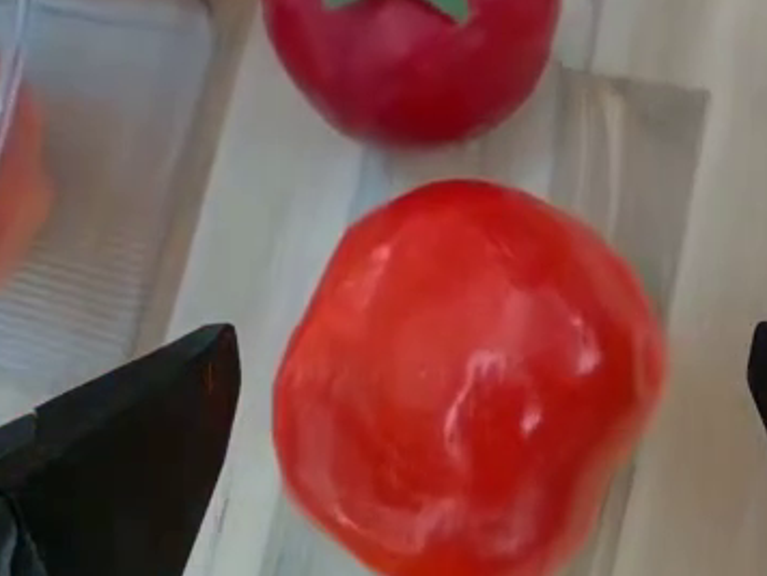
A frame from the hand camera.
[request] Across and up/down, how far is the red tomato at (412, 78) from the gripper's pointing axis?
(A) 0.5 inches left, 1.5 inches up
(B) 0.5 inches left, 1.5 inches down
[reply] (A)
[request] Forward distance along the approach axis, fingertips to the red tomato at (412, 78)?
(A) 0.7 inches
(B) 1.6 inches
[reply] (B)
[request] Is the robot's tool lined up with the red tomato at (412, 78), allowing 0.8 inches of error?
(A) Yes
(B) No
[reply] (B)
